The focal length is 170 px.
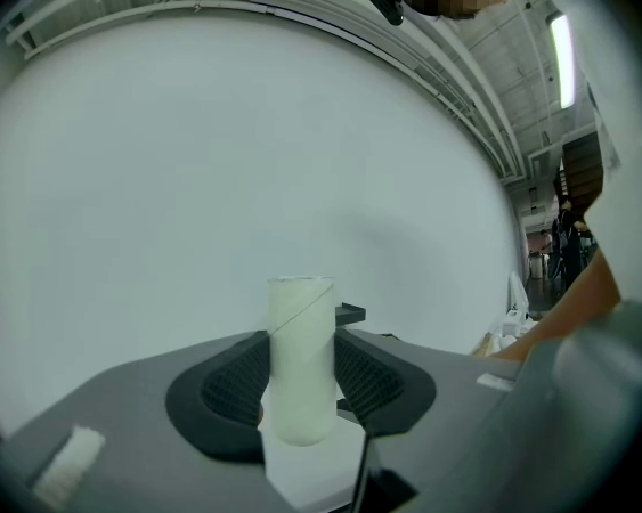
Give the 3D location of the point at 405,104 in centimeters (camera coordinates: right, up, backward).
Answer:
(50.6, 85.6, -73.0)

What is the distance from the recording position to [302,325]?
0.104 m

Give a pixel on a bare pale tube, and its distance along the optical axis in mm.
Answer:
(300, 304), 104 mm

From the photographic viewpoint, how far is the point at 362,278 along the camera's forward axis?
1.476ft

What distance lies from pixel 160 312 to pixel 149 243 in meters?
0.141

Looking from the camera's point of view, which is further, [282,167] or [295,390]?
[282,167]

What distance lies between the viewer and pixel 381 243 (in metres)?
0.491

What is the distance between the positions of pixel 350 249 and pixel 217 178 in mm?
359

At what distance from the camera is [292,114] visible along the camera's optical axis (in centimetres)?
40.2

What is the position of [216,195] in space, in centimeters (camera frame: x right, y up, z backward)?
(-21.9, 12.8, -30.7)

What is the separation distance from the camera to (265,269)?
34.4 cm

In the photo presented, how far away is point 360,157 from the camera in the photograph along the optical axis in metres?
0.493

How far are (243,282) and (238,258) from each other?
5.0cm

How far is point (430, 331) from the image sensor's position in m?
0.582

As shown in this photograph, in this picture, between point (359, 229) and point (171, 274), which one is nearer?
point (171, 274)

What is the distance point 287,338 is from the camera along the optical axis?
4.06 inches

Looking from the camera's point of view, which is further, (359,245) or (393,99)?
(393,99)

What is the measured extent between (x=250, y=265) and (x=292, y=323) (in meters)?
0.262
